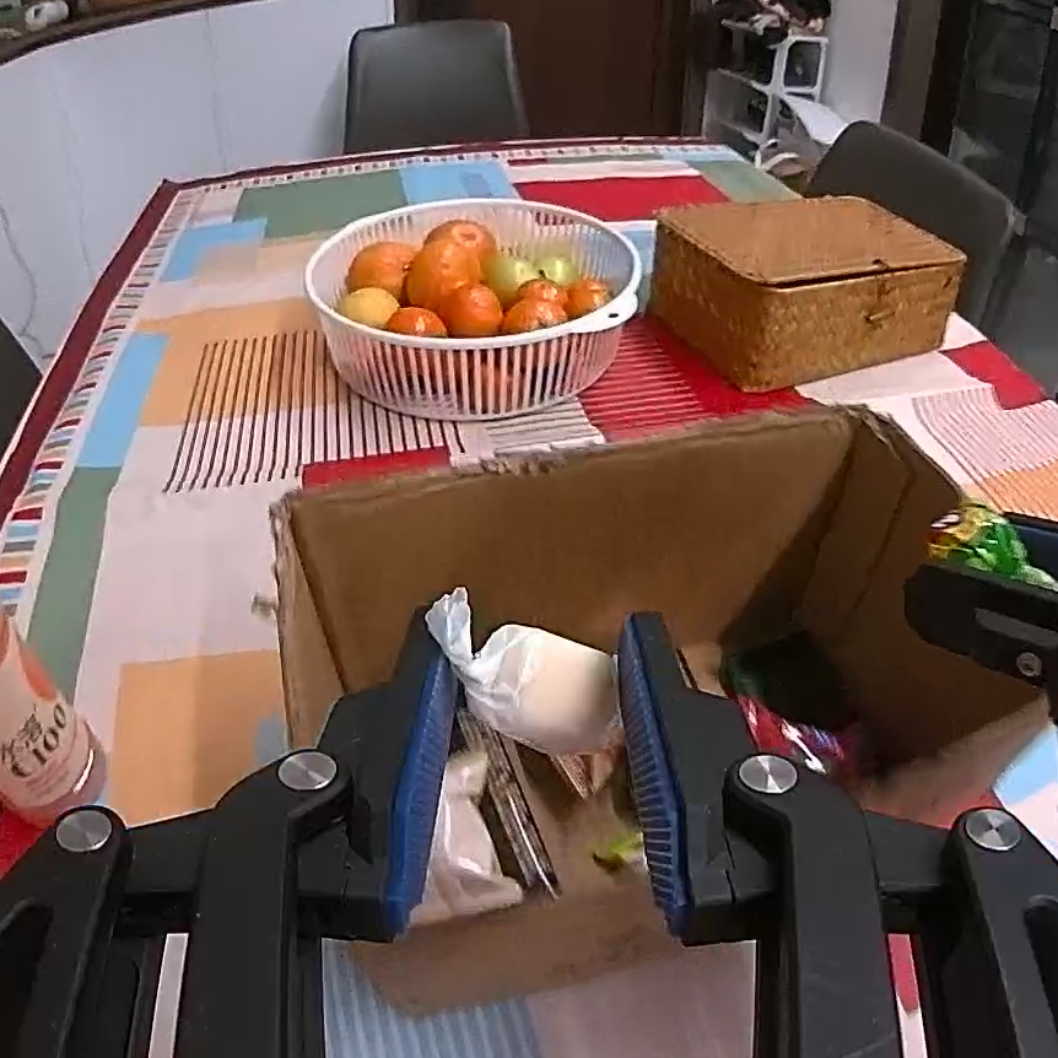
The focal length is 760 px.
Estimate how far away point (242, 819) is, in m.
0.07
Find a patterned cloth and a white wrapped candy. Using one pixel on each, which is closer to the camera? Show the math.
Patterned cloth: pixel (203, 394), depth ≈ 54.9 cm
White wrapped candy: pixel (552, 689), depth ≈ 11.3 cm
Comparison: 11.3 < 54.9
Answer: white wrapped candy
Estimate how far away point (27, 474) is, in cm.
46.1
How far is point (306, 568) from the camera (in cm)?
25.1
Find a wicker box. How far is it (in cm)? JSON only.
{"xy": [804, 290], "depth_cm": 51.2}
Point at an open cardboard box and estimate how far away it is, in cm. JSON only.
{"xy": [608, 554], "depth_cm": 29.3}
